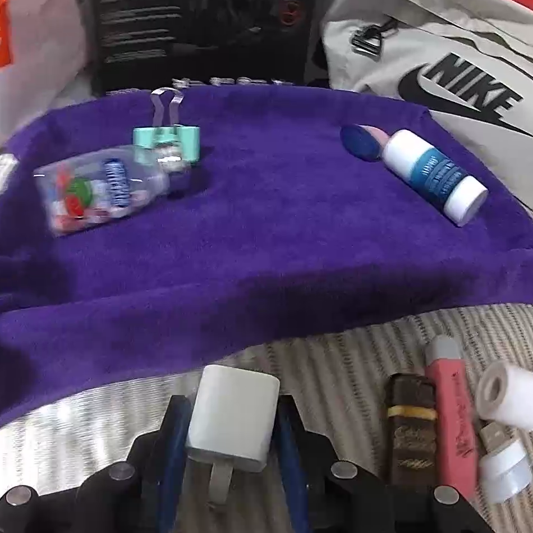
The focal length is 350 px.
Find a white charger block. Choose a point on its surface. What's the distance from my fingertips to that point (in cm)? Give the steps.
Where the fingertips would meet: pixel (230, 407), depth ≈ 13.1 cm
White charger block: pixel (231, 425), depth ≈ 10.1 cm
Ahead = object depth - fingertip depth = 10.1 - 13.1 = -3.0 cm
Right of the fingertips ≈ 0.0 cm
Down from the fingertips ≈ -0.2 cm
Distance = √(ahead² + right² + down²) = √((-3.0)² + 0.0² + (-0.2)²) = 3.0 cm
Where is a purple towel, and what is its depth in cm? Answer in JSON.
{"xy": [290, 235], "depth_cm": 17.9}
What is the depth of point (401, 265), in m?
0.126
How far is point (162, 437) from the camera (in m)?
0.095
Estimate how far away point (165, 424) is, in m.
0.101
